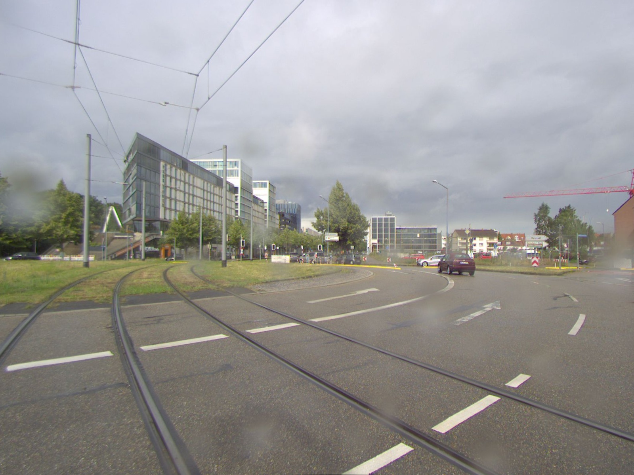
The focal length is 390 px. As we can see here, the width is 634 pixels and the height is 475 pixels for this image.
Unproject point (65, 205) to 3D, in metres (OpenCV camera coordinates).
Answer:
(-39.23, -4.76, 63.17)

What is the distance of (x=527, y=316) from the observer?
8.48m

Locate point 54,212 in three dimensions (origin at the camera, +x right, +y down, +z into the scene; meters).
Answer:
(-40.40, -3.66, 62.46)

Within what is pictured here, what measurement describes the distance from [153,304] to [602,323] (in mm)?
10053

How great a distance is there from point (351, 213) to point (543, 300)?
43593 millimetres

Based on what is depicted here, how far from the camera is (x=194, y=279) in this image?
16.4 meters

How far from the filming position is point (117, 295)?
448 inches

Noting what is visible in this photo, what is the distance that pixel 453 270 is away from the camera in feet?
79.3

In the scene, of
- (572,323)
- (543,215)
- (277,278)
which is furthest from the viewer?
(543,215)

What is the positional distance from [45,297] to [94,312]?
3.56 m

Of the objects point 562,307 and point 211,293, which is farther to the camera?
point 211,293

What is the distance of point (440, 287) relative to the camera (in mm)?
14003

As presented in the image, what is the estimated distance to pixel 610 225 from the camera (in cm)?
7574

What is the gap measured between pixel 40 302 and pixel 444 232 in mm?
45127

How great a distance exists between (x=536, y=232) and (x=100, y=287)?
3197cm

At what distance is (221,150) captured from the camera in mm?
29451

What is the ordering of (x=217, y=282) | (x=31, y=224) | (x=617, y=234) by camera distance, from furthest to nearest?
(x=617, y=234) → (x=31, y=224) → (x=217, y=282)

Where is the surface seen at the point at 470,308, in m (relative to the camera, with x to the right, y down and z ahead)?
(3.76, 1.68, 9.38)

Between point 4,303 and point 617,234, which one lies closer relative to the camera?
point 4,303

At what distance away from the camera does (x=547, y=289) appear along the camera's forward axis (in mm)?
31394

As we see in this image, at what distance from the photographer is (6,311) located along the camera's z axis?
341 inches

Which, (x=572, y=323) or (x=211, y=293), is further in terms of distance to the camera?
(x=211, y=293)

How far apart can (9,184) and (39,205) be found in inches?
181
